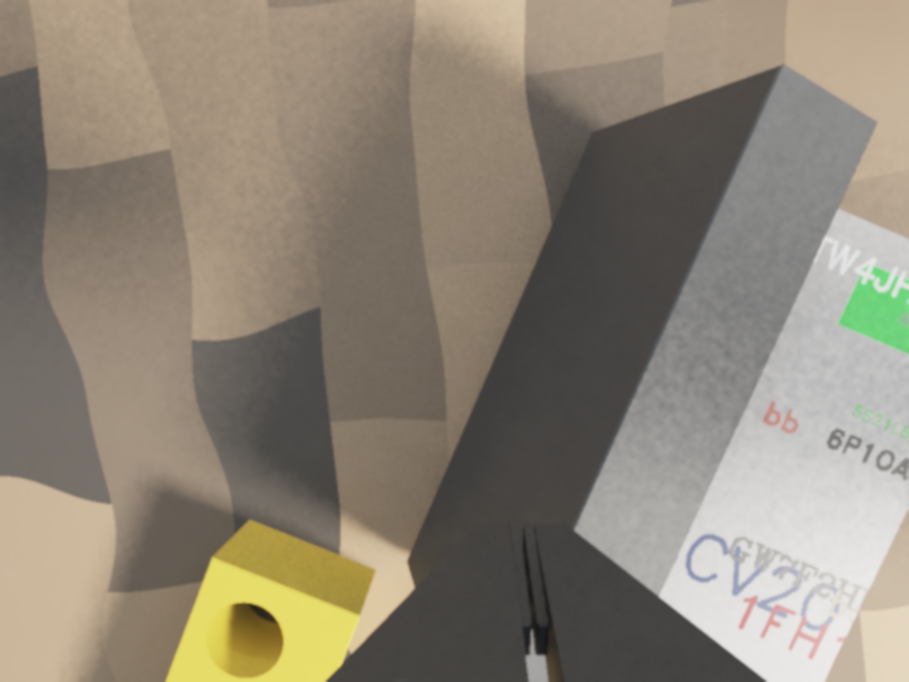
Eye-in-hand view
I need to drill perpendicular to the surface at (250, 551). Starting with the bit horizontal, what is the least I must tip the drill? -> 0°
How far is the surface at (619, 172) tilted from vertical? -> 15°
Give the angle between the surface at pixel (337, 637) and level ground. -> 0°
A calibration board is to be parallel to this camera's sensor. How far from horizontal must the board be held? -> 4°
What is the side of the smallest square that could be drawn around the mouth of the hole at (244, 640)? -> 1.0 inches
